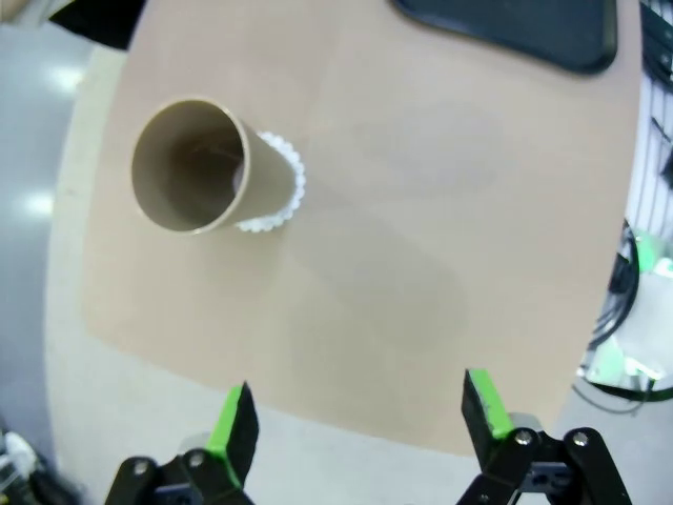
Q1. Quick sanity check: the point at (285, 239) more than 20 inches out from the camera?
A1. No.

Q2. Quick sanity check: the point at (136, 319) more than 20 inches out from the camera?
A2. No.

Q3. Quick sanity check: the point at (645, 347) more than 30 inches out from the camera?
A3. No.

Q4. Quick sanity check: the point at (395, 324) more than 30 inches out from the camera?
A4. No.

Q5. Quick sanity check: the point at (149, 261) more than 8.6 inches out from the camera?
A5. Yes.

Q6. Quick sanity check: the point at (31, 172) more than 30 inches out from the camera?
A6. Yes.

